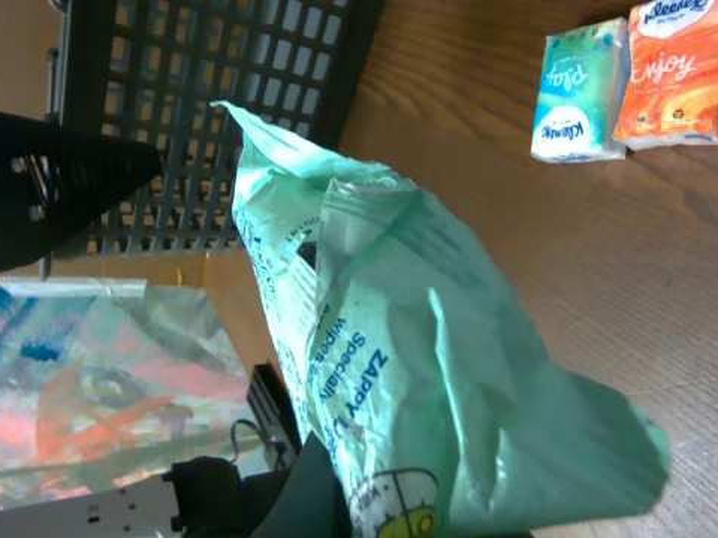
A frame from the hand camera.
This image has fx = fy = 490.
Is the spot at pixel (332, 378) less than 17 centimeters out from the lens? Yep
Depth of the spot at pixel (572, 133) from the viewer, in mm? 274 millimeters
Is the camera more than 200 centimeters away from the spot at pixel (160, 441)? Nope
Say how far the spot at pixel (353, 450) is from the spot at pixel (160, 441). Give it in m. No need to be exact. 1.21 meters
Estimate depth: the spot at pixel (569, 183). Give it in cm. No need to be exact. 31 centimeters
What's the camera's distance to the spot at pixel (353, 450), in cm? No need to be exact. 7 centimeters
